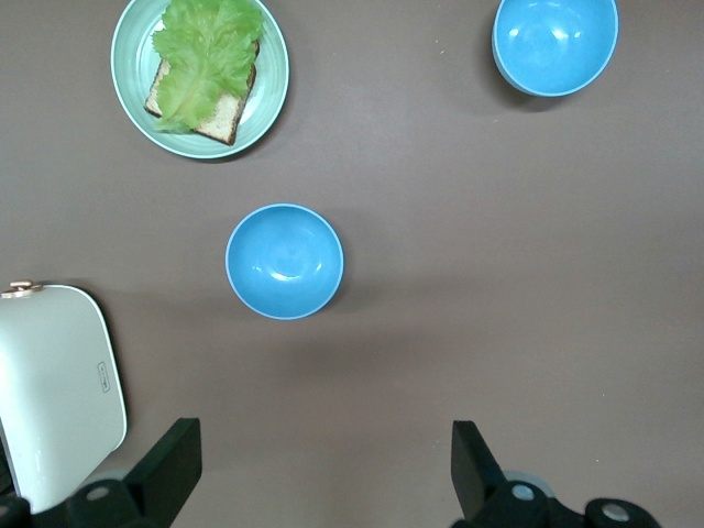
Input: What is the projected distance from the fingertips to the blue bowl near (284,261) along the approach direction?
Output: 36.6 centimetres in the pointing direction.
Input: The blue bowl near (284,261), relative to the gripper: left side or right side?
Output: That's left.
